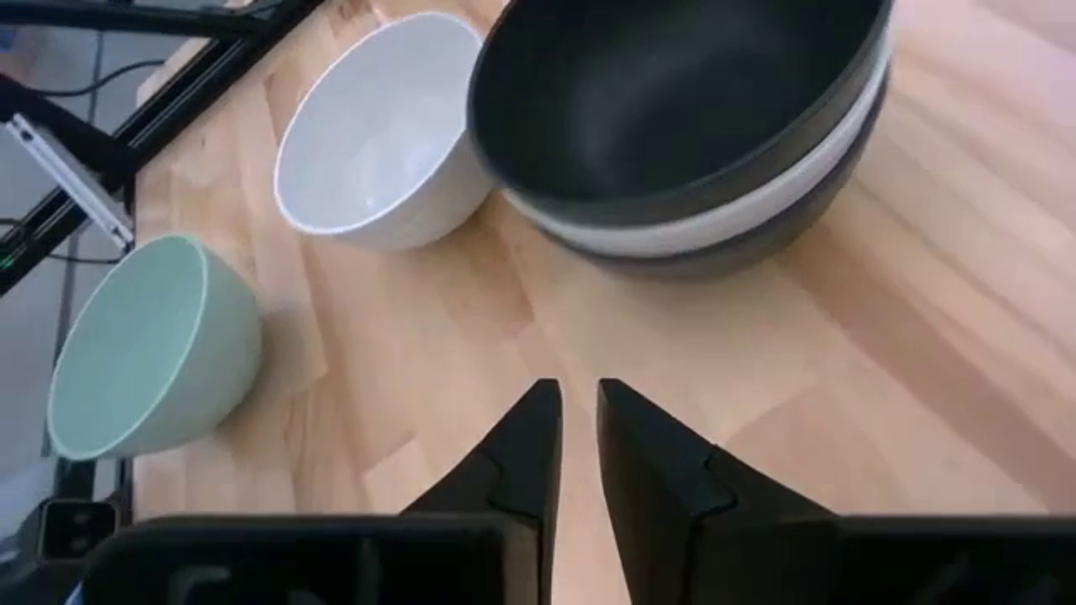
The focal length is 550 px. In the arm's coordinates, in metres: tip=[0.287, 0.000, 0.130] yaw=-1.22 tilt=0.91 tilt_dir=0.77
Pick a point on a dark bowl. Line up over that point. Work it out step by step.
Dark bowl: pixel (651, 101)
Going straight down, the gripper lands at: (720, 487)
Offset right in the image ≈ 0.000 m
Offset up in the image ≈ 0.167 m
Image right, in the arm's axes = (cos(yaw), sin(yaw)) = (cos(-1.22), sin(-1.22)) = (0.344, -0.939)
Image up, in the arm's axes = (-sin(yaw), cos(yaw)) = (0.939, 0.344)
Move = offset right · image right + offset up · image up = 0.000 · (0.344, -0.939) + 0.167 · (0.939, 0.344) = (0.157, 0.057) m
Goal = tip + move = (0.287, 0.000) + (0.157, 0.057) = (0.444, 0.057) m
Distance to move = √(0.157² + 0.057²) = 0.167 m
Lined up before moving (within 0.02 m)? 0.167 ≥ 0.02, so no
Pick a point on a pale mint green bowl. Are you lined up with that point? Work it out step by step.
Pale mint green bowl: pixel (155, 372)
Going straight down, the gripper lands at: (720, 487)
Offset right in the image ≈ -0.378 m
Offset up in the image ≈ 0.095 m
Image right, in the arm's axes = (cos(yaw), sin(yaw)) = (cos(-1.22), sin(-1.22)) = (0.344, -0.939)
Image up, in the arm's axes = (-sin(yaw), cos(yaw)) = (0.939, 0.344)
Move = offset right · image right + offset up · image up = -0.378 · (0.344, -0.939) + 0.095 · (0.939, 0.344) = (-0.041, 0.388) m
Goal = tip + move = (0.287, 0.000) + (-0.041, 0.388) = (0.246, 0.388) m
Distance to move = √((-0.041)² + 0.388²) = 0.390 m
Lined up (within 0.02 m)? 0.390 ≥ 0.02, so no
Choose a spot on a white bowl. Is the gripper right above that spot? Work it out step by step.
White bowl: pixel (382, 184)
Going straight down, the gripper lands at: (720, 487)
Offset right in the image ≈ -0.187 m
Offset up in the image ≈ 0.201 m
Image right, in the arm's axes = (cos(yaw), sin(yaw)) = (cos(-1.22), sin(-1.22)) = (0.344, -0.939)
Image up, in the arm's axes = (-sin(yaw), cos(yaw)) = (0.939, 0.344)
Move = offset right · image right + offset up · image up = -0.187 · (0.344, -0.939) + 0.201 · (0.939, 0.344) = (0.124, 0.245) m
Goal = tip + move = (0.287, 0.000) + (0.124, 0.245) = (0.411, 0.245) m
Distance to move = √(0.124² + 0.245²) = 0.275 m
Lined up (within 0.02 m)? 0.275 ≥ 0.02, so no
